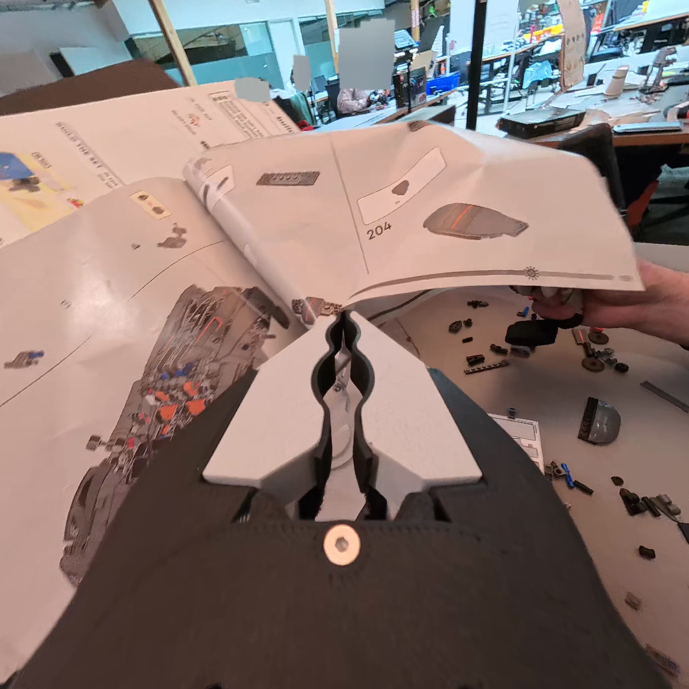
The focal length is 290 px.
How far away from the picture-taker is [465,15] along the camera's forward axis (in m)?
4.07

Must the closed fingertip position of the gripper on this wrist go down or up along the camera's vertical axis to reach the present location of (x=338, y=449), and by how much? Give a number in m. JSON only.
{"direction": "down", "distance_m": 0.147}

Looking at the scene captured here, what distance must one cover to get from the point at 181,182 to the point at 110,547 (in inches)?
10.52

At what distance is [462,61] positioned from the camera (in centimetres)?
424.3

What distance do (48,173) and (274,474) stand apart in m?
0.29

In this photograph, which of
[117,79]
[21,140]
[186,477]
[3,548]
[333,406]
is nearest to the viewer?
[186,477]

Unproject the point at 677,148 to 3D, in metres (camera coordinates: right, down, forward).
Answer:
(1.382, -0.814, 1.199)

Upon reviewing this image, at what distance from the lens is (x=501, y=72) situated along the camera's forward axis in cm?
449.1

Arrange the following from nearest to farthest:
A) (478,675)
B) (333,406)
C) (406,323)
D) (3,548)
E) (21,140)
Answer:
1. (478,675)
2. (3,548)
3. (21,140)
4. (333,406)
5. (406,323)

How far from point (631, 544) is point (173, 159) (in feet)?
1.74

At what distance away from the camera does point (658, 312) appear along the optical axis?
304 mm

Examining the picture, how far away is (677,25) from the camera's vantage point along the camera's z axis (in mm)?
3734

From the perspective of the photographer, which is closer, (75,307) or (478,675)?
(478,675)

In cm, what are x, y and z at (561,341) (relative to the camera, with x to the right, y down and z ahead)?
(32.5, -0.5, 43.3)

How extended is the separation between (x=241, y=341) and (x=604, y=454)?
0.39m

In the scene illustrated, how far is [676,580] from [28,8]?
332.76 inches

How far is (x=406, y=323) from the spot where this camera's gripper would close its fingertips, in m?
0.40

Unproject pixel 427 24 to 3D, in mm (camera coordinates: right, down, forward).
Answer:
(761, -2920, 2635)

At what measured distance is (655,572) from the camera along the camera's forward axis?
243mm

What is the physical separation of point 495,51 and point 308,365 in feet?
21.06

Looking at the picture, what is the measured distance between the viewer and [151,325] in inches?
7.28

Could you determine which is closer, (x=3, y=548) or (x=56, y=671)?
(x=56, y=671)

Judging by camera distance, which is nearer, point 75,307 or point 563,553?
point 563,553

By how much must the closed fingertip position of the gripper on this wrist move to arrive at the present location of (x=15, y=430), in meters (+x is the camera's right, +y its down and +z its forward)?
(-0.180, 0.063, 0.007)

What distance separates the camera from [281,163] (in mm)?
198

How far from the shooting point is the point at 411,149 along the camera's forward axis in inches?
7.25

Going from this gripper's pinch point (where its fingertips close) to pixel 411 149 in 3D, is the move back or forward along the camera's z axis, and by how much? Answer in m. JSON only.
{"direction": "forward", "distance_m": 0.032}
